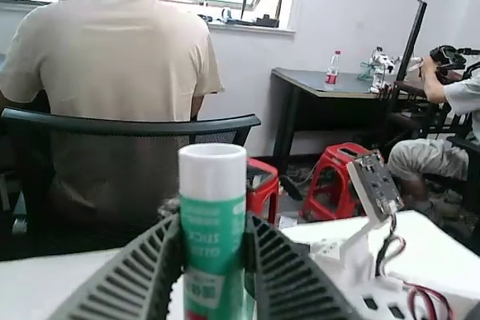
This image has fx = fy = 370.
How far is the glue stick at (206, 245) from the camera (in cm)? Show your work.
Physical size ≈ 1.6 cm
Endpoints: (187, 245), (240, 245)
Size in the image = 240 - 187 = 53 px
Distance = focal length · physical size / size in the image = 370 · 1.6 / 53 = 11.2 cm
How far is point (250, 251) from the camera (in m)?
0.114
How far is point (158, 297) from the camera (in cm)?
9.4
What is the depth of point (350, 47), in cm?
246.4
